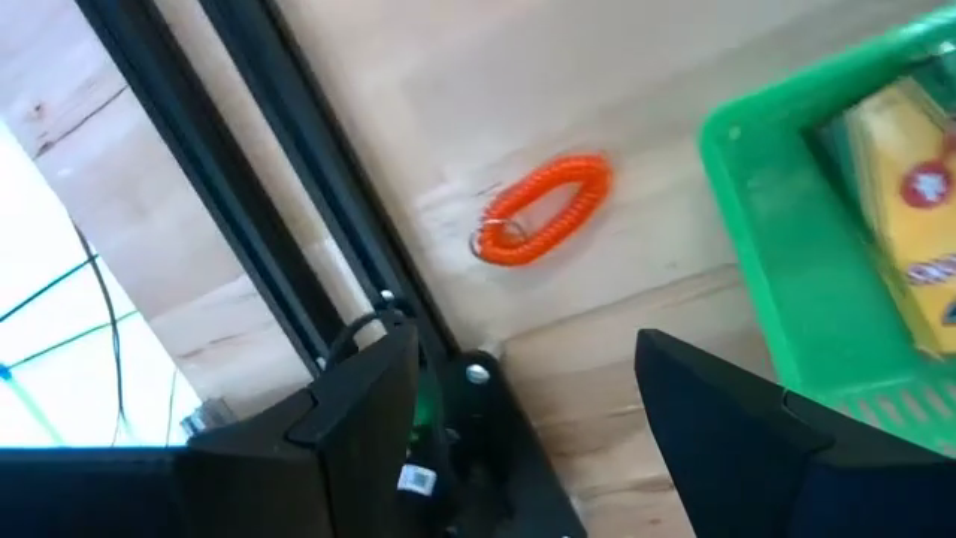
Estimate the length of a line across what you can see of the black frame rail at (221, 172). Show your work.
Physical size ≈ 2.7 cm
Edge pixels: (195, 189), (246, 157)
Size in pixels = sqrt((246 - 195)^2 + (189 - 157)^2) = 60 px
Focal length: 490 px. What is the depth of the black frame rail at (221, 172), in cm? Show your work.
Depth = focal length * physical size / size in pixels = 490 * 2.7 / 60 = 22.1 cm
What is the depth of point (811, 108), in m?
0.156
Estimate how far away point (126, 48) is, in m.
0.211
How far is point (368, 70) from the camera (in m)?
0.205
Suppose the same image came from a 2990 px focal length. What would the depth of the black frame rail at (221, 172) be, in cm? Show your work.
Depth = focal length * physical size / size in pixels = 2990 * 2.7 / 60 = 134.6 cm
